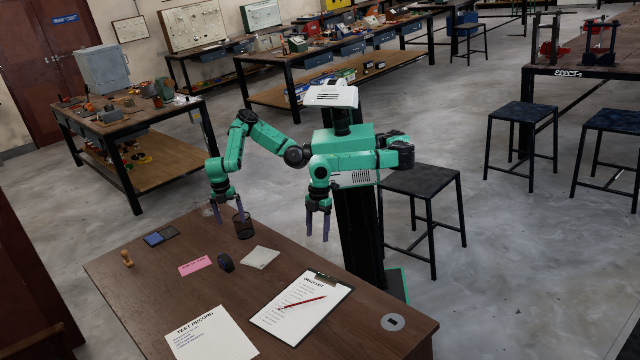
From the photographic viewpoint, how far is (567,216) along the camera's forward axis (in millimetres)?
2889

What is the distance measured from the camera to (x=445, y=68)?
6.687 meters

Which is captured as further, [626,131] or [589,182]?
[589,182]

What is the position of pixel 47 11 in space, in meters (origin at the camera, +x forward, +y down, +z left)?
(6.023, -2.334, 3.775)

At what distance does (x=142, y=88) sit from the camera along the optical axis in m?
4.440

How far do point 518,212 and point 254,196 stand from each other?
2150 mm

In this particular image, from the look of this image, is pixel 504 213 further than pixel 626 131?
Yes

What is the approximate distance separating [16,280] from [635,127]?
361.9 centimetres

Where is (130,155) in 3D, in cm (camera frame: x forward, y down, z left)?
(477.7, -26.9, 208.2)

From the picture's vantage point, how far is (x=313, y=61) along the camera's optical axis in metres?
5.371

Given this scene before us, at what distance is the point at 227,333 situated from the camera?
4.681 ft

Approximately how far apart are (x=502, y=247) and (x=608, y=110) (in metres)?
1.239

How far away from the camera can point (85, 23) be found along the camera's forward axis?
20.865 feet

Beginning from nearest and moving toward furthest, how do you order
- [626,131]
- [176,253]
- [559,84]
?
[176,253]
[626,131]
[559,84]

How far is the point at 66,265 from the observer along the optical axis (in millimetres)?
3364

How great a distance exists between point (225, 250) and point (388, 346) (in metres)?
0.866

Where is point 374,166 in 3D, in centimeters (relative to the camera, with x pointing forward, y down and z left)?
(141.9, -4.4, -17.8)

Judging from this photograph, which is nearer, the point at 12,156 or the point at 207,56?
the point at 12,156

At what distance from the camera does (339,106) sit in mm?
1576

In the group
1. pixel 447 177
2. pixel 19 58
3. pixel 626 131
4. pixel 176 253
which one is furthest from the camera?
pixel 19 58

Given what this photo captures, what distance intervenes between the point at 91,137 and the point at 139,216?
837 millimetres

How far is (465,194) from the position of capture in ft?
10.964

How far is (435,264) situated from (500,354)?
60.8cm
